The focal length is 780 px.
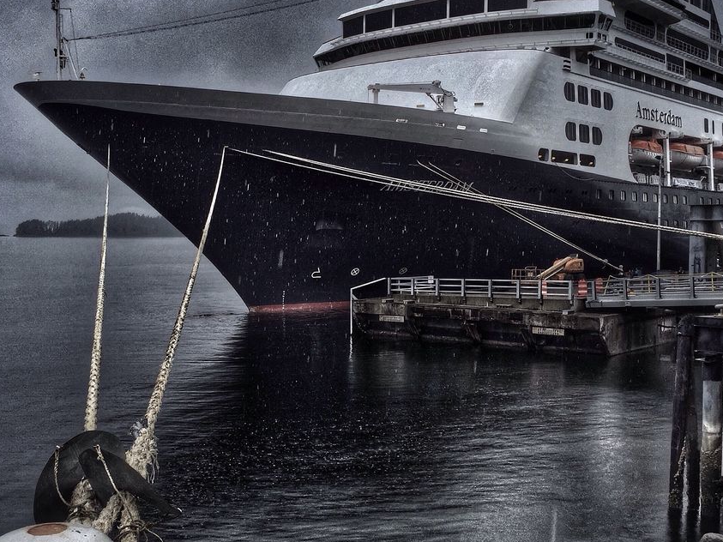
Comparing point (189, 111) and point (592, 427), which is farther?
point (189, 111)

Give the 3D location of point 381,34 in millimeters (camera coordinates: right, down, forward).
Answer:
(857, -10599, 35137)

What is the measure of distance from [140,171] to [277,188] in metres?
4.97

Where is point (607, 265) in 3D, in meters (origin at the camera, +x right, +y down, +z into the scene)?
(10.08, -0.22, 32.43)

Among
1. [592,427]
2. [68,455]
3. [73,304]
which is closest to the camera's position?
[68,455]

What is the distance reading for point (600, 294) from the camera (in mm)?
27674

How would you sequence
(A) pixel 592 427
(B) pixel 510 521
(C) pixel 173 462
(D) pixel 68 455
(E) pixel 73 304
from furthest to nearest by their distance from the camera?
1. (E) pixel 73 304
2. (A) pixel 592 427
3. (C) pixel 173 462
4. (B) pixel 510 521
5. (D) pixel 68 455

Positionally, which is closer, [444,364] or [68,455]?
[68,455]

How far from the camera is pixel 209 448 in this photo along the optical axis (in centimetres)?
1624

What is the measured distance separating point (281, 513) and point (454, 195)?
56.3 ft

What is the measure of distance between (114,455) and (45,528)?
6.30ft

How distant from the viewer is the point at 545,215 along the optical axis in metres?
30.0

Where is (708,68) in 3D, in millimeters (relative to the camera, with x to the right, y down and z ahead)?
(18868, -11031, 43491)

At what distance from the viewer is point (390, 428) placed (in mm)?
18130

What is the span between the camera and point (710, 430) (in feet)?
39.3

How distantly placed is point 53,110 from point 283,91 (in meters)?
14.6

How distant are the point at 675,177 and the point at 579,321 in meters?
17.7

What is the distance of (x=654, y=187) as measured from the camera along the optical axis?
3476 cm

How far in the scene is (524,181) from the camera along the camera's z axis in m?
29.3

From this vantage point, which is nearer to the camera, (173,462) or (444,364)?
(173,462)

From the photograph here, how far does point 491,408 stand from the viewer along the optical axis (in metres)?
19.9

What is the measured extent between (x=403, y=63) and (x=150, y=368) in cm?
1685

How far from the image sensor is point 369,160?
1076 inches
